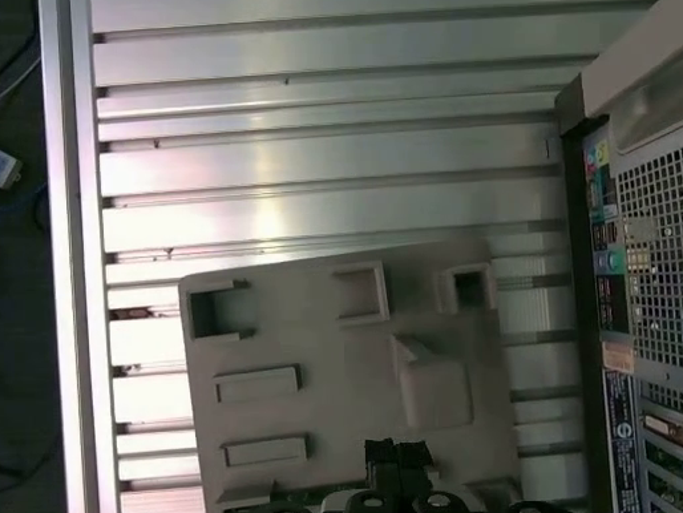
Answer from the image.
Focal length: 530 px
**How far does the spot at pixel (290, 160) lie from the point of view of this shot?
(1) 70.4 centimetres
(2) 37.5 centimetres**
(2) 37.5 centimetres

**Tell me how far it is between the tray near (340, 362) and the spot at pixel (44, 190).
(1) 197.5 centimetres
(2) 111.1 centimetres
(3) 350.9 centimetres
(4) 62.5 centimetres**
(2) 111.1 centimetres

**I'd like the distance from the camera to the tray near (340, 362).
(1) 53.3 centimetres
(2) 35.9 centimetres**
(2) 35.9 centimetres

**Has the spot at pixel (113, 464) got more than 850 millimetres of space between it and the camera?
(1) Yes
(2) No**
(2) No

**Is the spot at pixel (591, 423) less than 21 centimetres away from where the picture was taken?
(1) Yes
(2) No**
(2) No

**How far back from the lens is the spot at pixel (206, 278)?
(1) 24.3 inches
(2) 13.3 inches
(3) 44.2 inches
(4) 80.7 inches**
(2) 13.3 inches

